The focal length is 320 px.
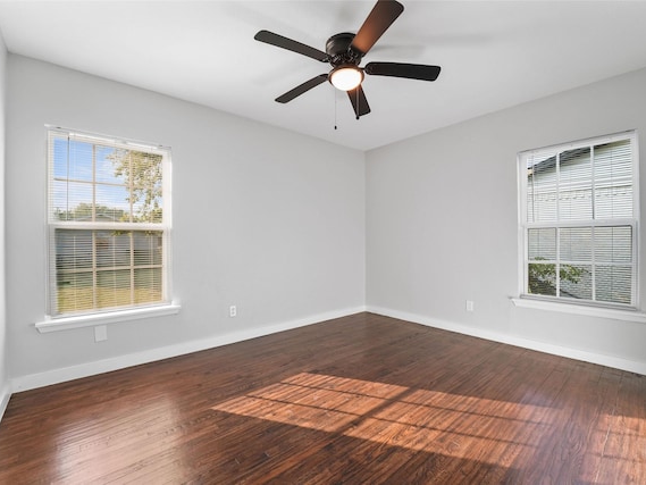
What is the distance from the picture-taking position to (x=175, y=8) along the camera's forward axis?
211cm

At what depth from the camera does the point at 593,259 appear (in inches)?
120

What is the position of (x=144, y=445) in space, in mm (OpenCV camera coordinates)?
(-1043, 1195, 1922)

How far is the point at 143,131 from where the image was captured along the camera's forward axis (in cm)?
324

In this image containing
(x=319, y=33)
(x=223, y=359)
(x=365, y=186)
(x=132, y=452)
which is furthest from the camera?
(x=365, y=186)

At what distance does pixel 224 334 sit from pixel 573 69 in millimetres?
4369

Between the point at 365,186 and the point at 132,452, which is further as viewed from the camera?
the point at 365,186

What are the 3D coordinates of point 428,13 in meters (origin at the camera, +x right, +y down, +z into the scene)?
(0.70, -1.51, 2.08)

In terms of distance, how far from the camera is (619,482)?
1538 mm

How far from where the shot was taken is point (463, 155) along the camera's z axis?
13.1 feet

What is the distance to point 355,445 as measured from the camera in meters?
1.86

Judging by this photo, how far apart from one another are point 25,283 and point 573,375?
4686mm

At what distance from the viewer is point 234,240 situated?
385 cm

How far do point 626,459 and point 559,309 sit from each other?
176 cm

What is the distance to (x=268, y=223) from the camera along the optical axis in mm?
4156

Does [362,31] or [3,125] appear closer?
[362,31]

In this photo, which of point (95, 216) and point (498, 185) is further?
point (498, 185)

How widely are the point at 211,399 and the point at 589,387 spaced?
9.86 ft

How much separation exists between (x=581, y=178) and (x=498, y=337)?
6.31 feet

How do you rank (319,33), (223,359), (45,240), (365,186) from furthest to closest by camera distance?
(365,186) → (223,359) → (45,240) → (319,33)

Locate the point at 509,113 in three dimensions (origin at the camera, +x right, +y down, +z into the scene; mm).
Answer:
(2140, -1484, 3580)

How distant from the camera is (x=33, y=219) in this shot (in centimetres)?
270

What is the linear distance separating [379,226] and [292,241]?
5.03 ft
